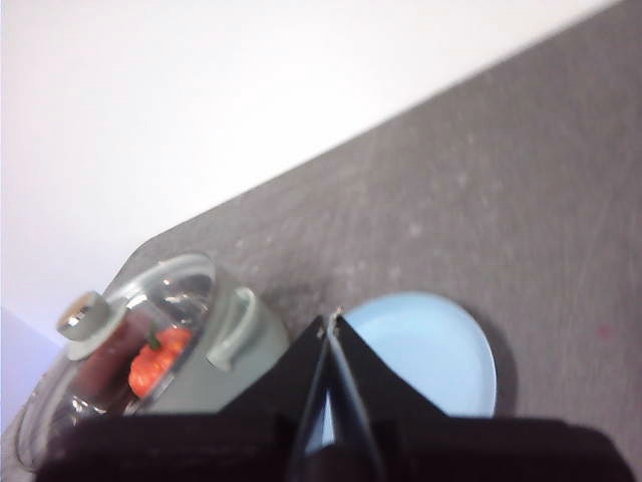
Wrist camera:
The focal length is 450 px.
<question>how to center the jaws on the plate located at (432,352)? left or right, up or down, how much</question>
<answer>9 centimetres right and 16 centimetres down, roughly.</answer>
<question>How far forward of the tool tip is the plate located at (432,352), along the tool axis?</question>
<answer>It's 22 centimetres.</answer>
